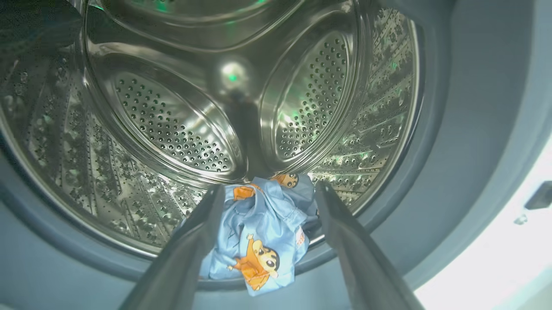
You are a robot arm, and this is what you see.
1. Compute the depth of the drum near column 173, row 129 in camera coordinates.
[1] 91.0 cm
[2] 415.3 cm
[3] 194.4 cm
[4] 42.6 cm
[4] 42.6 cm
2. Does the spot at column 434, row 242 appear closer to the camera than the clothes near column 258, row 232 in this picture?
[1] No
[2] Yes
[2] Yes
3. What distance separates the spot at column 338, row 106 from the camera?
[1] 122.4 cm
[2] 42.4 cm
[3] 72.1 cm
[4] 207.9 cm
[2] 42.4 cm
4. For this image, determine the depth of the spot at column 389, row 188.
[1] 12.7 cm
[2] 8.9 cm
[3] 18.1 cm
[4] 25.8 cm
[3] 18.1 cm
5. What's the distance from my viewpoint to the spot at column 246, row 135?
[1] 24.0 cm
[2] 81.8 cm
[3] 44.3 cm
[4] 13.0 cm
[3] 44.3 cm
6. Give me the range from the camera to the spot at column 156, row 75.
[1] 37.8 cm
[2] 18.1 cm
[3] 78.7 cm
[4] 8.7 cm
[1] 37.8 cm
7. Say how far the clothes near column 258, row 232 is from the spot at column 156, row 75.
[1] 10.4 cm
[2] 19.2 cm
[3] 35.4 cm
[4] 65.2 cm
[3] 35.4 cm
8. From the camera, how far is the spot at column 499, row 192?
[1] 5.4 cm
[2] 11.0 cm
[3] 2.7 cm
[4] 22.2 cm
[2] 11.0 cm
